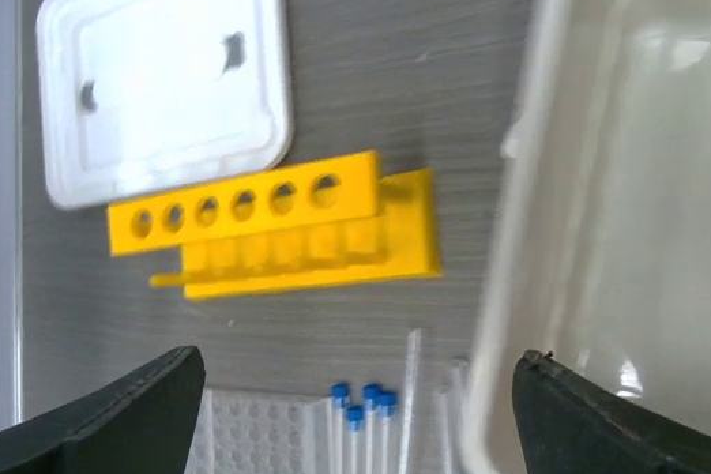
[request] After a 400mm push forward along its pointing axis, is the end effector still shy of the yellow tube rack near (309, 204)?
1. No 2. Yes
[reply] 1
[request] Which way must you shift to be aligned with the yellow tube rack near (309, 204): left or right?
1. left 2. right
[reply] 1
